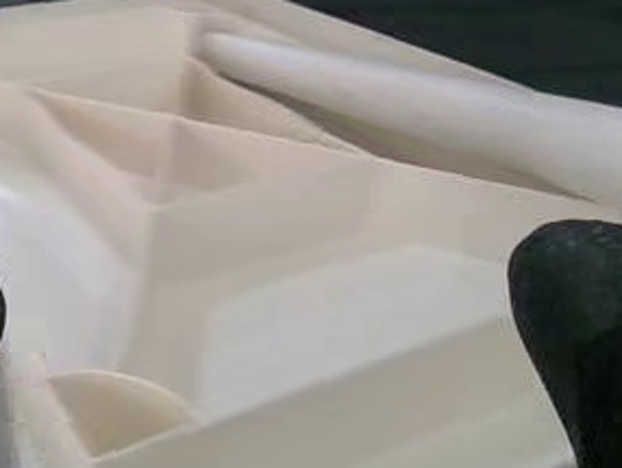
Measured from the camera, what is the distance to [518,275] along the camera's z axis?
0.105 m

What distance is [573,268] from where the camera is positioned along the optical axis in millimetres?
94

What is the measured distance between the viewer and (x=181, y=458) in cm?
18.5

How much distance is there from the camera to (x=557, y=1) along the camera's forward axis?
89.5cm
